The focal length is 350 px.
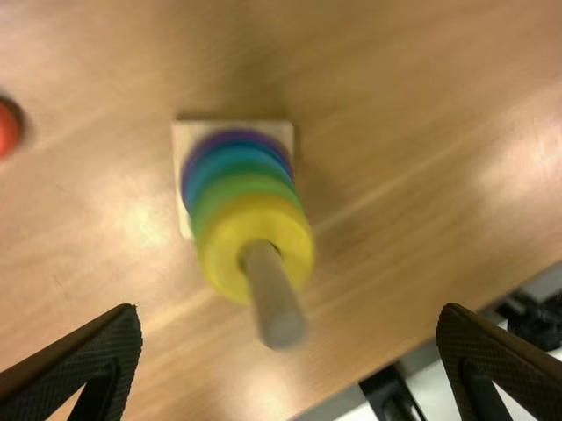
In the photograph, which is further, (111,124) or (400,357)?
(400,357)

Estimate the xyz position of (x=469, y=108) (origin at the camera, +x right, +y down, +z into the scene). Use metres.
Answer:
(0.160, -0.087, 0.295)

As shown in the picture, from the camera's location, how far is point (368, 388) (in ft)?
1.239

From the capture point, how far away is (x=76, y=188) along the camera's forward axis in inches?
9.66

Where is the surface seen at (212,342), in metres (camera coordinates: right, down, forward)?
(-0.065, 0.122, 0.311)

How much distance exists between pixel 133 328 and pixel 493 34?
1.096 feet

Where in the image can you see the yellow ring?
(214, 254)

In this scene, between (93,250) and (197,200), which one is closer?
(197,200)

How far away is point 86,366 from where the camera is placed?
0.212 ft

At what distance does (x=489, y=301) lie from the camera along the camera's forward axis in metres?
0.373

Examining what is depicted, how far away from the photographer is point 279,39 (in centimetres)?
24.4

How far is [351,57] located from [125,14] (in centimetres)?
15.9

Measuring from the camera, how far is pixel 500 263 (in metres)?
0.359

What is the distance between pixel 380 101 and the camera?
0.275 metres

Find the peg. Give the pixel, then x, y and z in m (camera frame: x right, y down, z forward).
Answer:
[273,302], at (-0.003, 0.028, 0.102)

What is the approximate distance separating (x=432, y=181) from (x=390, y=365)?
20.9cm

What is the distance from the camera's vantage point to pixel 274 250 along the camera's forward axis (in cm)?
13.6

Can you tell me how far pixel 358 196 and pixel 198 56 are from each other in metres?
0.167

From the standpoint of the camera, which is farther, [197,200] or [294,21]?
[294,21]
